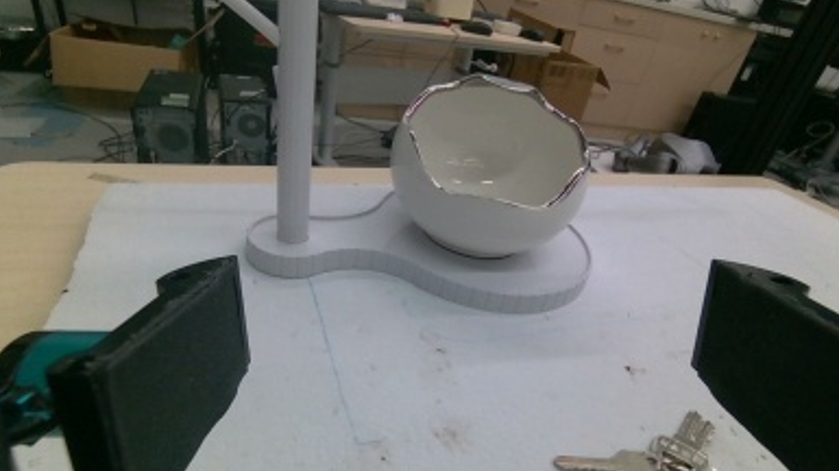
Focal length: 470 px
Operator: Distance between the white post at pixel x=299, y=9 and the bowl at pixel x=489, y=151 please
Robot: Around 18.1cm, point to point.
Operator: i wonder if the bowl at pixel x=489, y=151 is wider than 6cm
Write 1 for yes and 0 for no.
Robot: 1
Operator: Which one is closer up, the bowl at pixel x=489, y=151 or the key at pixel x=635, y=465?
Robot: That would be the key.
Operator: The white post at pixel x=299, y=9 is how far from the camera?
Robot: I'd estimate 23.7cm.
